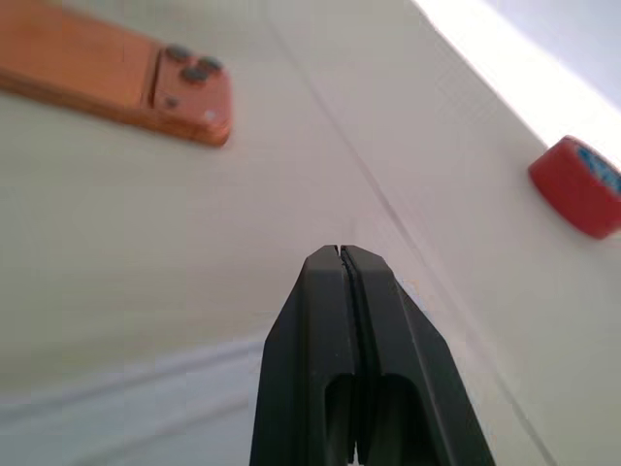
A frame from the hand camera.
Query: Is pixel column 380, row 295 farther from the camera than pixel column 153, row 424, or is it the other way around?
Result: Pixel column 153, row 424.
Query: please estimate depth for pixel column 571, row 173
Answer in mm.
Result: Around 373 millimetres.
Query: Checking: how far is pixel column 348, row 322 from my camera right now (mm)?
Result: Around 67 millimetres.
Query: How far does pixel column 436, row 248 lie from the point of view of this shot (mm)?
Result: Around 258 millimetres.
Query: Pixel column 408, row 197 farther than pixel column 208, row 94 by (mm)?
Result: Around 57 millimetres.
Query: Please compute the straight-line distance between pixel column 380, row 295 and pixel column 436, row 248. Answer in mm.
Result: Around 202 millimetres.
